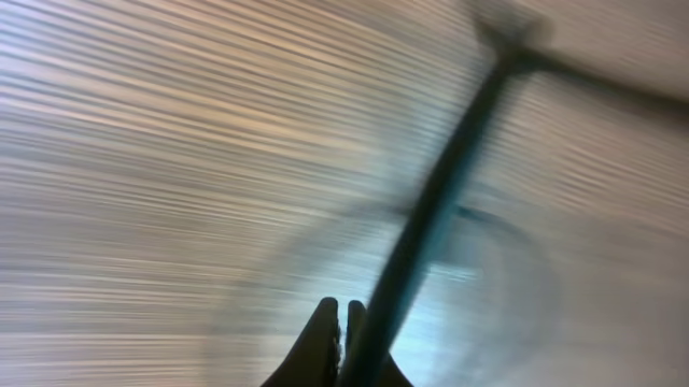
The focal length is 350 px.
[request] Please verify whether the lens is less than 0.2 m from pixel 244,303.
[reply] Yes.
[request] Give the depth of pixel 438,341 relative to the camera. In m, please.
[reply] 0.20 m.
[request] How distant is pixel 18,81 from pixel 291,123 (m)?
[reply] 0.08 m.
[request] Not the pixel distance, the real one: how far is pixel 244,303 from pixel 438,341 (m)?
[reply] 0.12 m.
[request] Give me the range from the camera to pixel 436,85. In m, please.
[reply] 0.15 m.
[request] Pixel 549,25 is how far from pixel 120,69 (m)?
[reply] 0.17 m.
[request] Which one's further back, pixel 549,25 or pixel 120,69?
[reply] Pixel 549,25.
